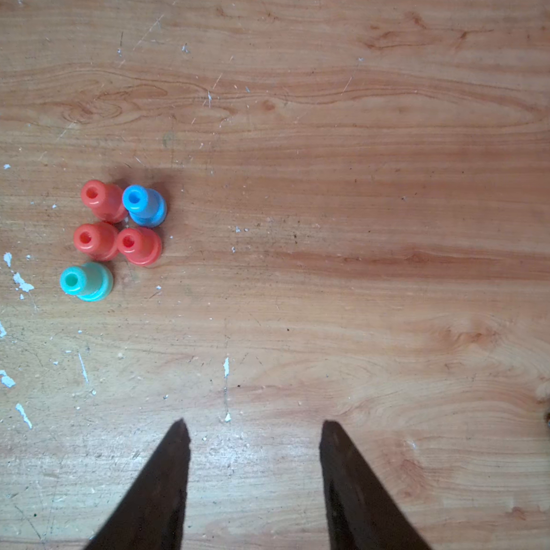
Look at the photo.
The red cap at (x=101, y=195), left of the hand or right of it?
left
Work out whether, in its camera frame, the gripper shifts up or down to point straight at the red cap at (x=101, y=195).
up
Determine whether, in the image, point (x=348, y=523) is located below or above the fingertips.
below
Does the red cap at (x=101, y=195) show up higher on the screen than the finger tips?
yes
